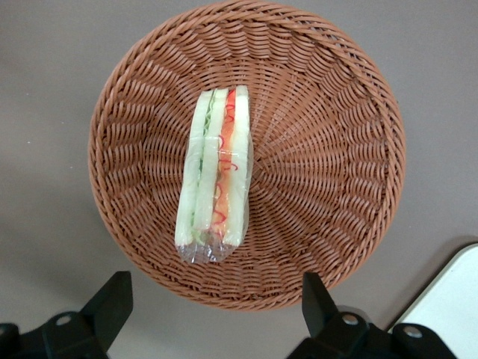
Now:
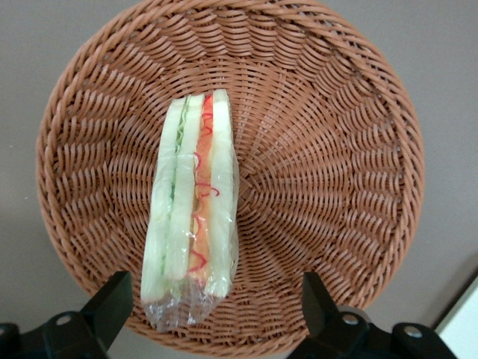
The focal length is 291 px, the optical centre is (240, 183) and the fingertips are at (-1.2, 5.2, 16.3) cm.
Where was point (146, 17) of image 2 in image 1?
[187, 25]
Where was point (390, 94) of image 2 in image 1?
[380, 98]
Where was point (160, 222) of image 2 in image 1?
[191, 187]
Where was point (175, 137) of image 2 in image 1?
[204, 122]
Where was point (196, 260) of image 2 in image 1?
[218, 216]
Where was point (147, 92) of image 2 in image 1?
[180, 84]
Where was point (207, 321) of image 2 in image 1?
[217, 280]
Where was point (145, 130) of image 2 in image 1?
[176, 115]
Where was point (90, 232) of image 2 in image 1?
[126, 198]
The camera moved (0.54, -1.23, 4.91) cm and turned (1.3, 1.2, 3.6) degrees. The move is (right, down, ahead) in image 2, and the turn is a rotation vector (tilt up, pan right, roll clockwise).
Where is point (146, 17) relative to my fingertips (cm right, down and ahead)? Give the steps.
Match in image 1: (187, 25)
Lens distortion: small
Corrected for the turn = (187, 25) rotated by (-1.3, -1.2, -3.6) degrees = (172, 37)
Shift in x = 172 − 146 = 26 px
Pixels from centre = 172 − 240 = -68 px
Depth = (focal length × move right − pixels from centre × move ahead) ÷ shift = (291 × 0.54 − (-68) × 4.91) ÷ 26 = (157.14 − (-333.88)) ÷ 26 = 491.02 ÷ 26 = 18.9 cm
Right of the camera ≈ -6.2 cm
Down from the camera ≈ -10.9 cm
From the fingertips = (right, down, depth) − fingertips = (-6.2, -10.9, 18.9) − (-1.2, 5.2, 16.3) = (-5.0, -16.1, 2.6) cm
Between the fingers? no
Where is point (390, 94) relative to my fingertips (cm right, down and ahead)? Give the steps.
Match in image 1: (380, 98)
Lens distortion: small
Corrected for the turn = (380, 98) rotated by (-1.3, -1.2, -3.6) degrees = (366, 98)
Shift in x = 366 − 390 = -24 px
Pixels from centre = 366 − 240 = 126 px
Depth = (focal length × move right − pixels from centre × move ahead) ÷ shift = (291 × 0.54 − 126 × 4.91) ÷ (-24) = (157.14 − 618.66) ÷ (-24) = -461.52 ÷ (-24) = 19.2 cm
Right of the camera = (x − centre x) × depth ÷ focal length = (390 − 240) × 19.2 ÷ 291 = 9.9 cm
Down from the camera = (y − centre y) × depth ÷ focal length = (94 − 183) × 19.2 ÷ 291 = -5.9 cm
From the fingertips = (right, down, depth) − fingertips = (9.9, -5.9, 19.2) − (-1.2, 5.2, 16.3) = (11.1, -11.1, 2.9) cm
Between the fingers? no
